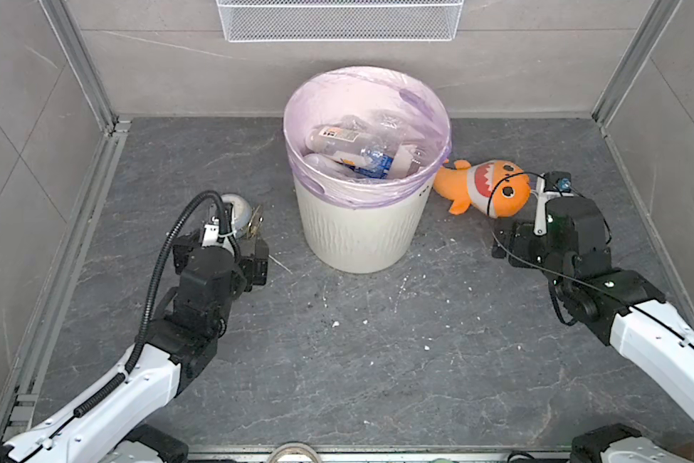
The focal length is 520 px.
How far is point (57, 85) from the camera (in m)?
1.060
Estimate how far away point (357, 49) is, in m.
1.118
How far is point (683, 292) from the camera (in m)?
1.008
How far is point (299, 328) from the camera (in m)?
0.910
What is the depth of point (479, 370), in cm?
86.4
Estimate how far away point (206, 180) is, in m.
1.116
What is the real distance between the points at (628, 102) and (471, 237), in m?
0.528
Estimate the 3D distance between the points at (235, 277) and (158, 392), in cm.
15.7
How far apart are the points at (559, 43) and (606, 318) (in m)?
0.700
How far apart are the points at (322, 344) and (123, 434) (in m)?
0.412
